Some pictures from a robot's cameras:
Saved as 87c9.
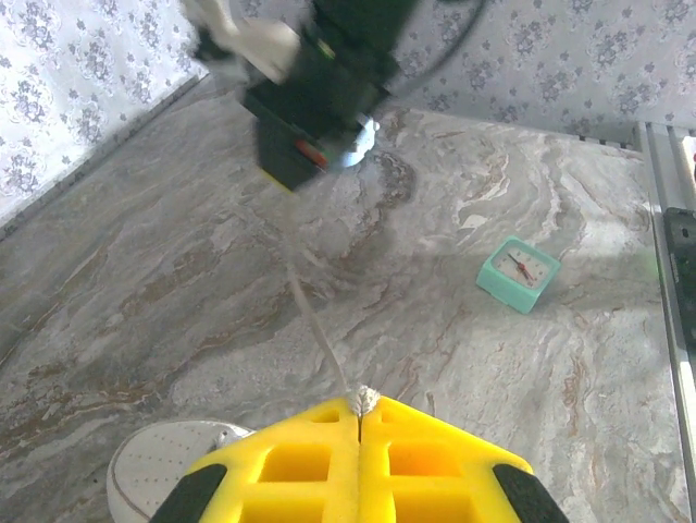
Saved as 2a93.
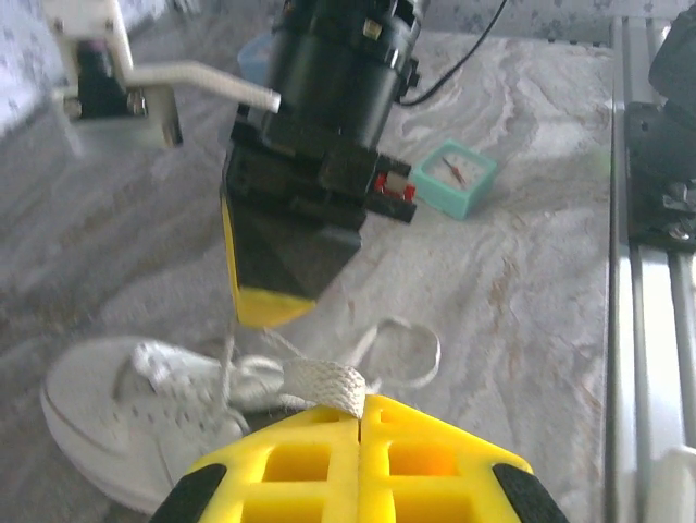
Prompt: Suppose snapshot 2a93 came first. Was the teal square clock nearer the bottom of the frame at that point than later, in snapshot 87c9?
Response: no

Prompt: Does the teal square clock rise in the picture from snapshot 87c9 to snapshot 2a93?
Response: yes

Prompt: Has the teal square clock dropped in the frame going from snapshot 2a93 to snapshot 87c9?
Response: yes

